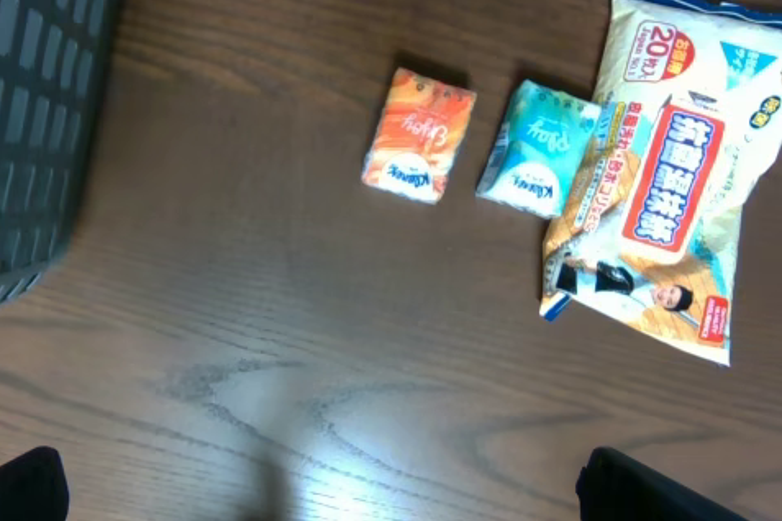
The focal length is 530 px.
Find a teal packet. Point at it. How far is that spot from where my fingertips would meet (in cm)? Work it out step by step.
Where the fingertips would meet: pixel (312, 481), depth ≈ 9.5 cm
Teal packet: pixel (551, 120), depth ≈ 32.5 cm
Ahead = object depth - fingertip depth = 32.5 - 9.5 = 23.0 cm
Right of the fingertips ≈ 14.4 cm
Down from the fingertips ≈ -14.0 cm
Straight-line distance = √(ahead² + right² + down²) = √(23.0² + 14.4² + (-14.0)²) = 30.5 cm
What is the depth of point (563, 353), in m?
0.377
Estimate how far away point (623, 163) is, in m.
0.320
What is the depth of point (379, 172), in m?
0.340
